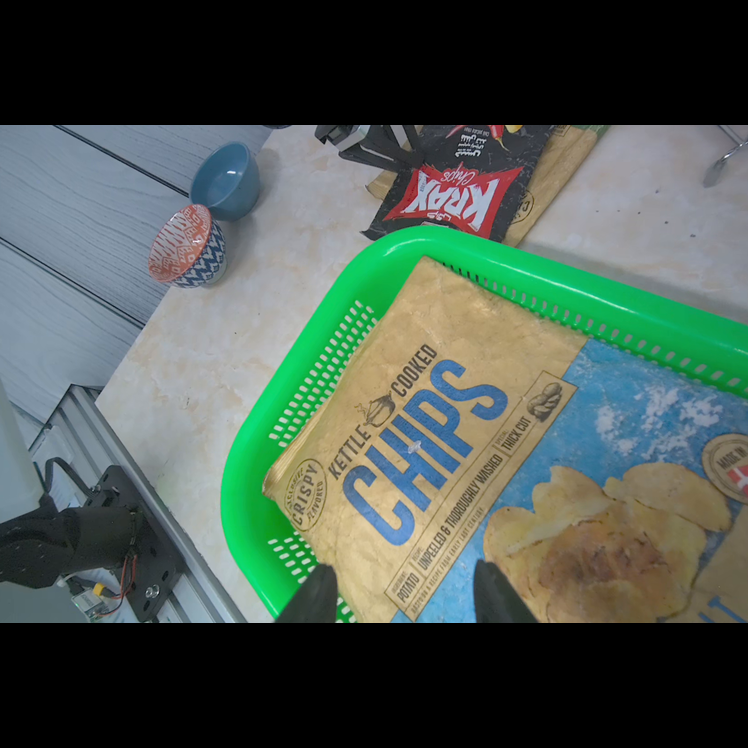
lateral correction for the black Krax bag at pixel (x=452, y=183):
45 mm to the right
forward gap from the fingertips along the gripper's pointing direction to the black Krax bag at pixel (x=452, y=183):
316 mm
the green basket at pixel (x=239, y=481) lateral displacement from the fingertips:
125 mm to the left
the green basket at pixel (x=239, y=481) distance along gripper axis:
114 mm
